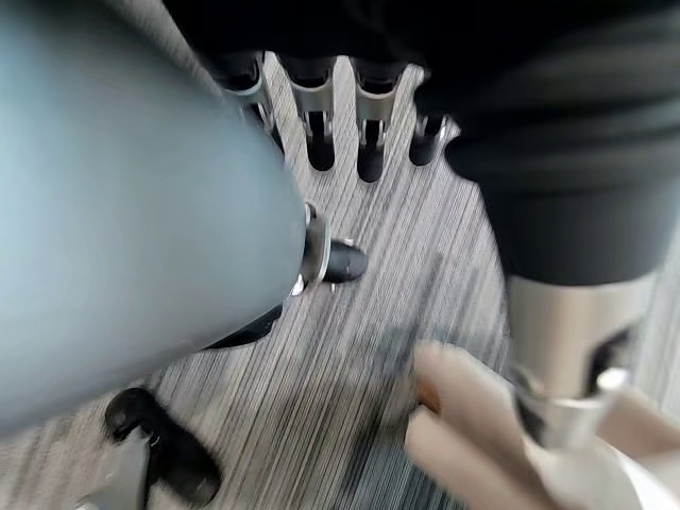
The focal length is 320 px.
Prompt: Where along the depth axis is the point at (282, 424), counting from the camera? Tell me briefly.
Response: I'd estimate 53.9 centimetres.

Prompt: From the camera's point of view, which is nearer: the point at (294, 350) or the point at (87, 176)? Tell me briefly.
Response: The point at (87, 176), by the look of it.

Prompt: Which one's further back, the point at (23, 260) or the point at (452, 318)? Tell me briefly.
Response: Looks like the point at (452, 318).

